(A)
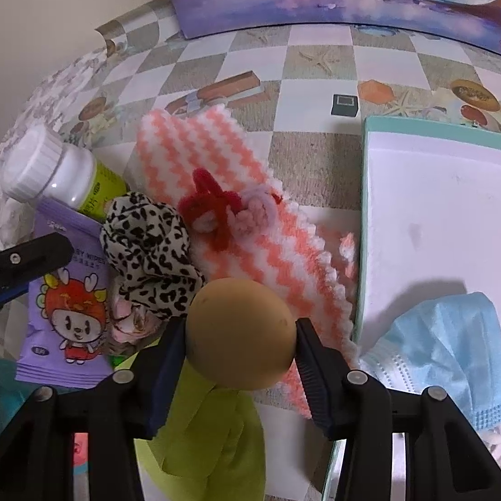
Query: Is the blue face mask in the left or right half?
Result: Right.
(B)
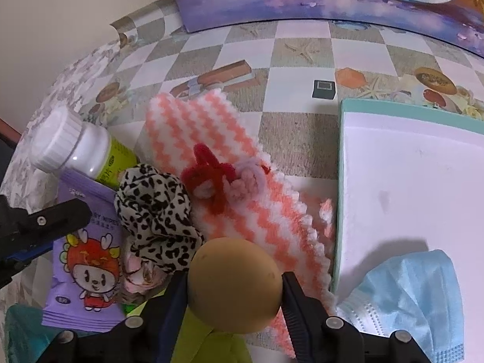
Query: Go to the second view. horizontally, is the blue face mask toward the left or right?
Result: Right.
